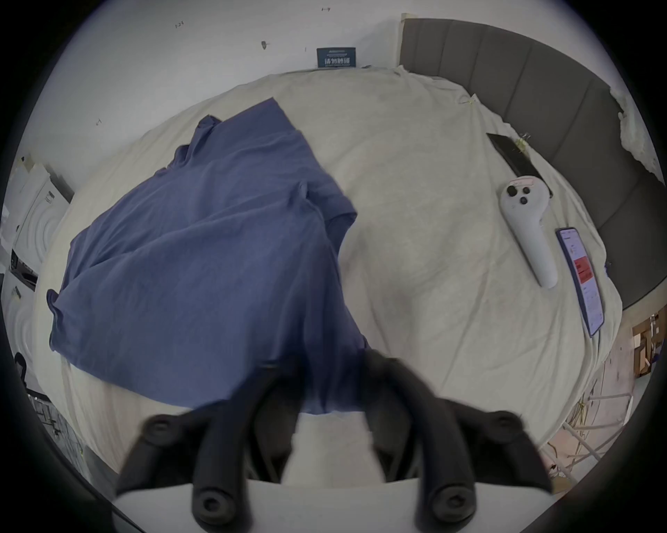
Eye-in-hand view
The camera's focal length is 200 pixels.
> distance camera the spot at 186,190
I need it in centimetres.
approx. 18.8 cm
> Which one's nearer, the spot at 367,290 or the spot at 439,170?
the spot at 367,290
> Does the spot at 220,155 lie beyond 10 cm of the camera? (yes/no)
yes
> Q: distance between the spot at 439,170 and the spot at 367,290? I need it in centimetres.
approx. 17.0 cm
